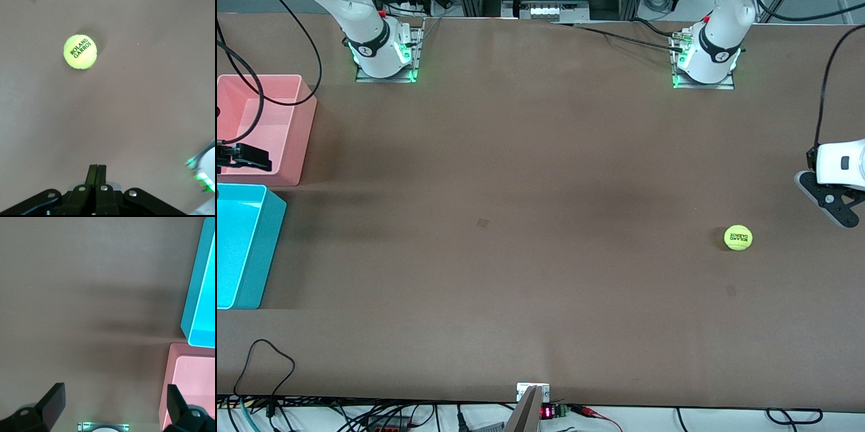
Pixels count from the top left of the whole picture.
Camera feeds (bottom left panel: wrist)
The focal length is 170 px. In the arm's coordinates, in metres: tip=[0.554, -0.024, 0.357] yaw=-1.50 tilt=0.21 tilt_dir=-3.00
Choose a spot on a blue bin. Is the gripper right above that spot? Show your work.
Blue bin: at (195, 298)
Going straight down, the gripper lands at: (122, 306)
Offset right in the picture ≈ 0.181 m
Offset up in the picture ≈ 0.037 m
Picture right, in the arm's axes = (cos(yaw), sin(yaw)) = (cos(-1.50), sin(-1.50)) = (0.071, -0.997)
Picture up, in the arm's axes = (-sin(yaw), cos(yaw)) = (0.997, 0.071)
Move = offset right × picture right + offset up × picture up = 0.181 × (0.071, -0.997) + 0.037 × (0.997, 0.071) = (0.050, -0.178) m
New position = tip + move = (0.554, -0.024) + (0.050, -0.178) = (0.604, -0.202) m
Length of the move = √(0.050² + (-0.178)²) = 0.185 m
Lined up (within 0.02 m)? 0.185 ≥ 0.02, so no
